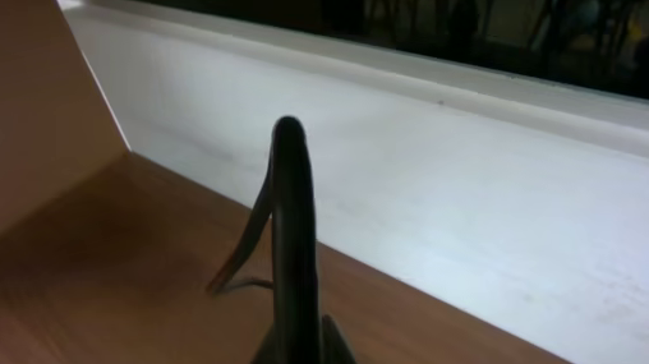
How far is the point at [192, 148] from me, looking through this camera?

approx. 88.8 cm

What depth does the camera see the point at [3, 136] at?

approx. 80.7 cm

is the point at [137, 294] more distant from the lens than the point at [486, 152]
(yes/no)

yes

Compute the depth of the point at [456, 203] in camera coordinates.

approx. 56.4 cm

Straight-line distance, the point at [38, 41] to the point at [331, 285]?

approx. 75.2 cm

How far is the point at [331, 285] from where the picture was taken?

approx. 73.6 cm

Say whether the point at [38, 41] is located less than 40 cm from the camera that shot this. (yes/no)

no

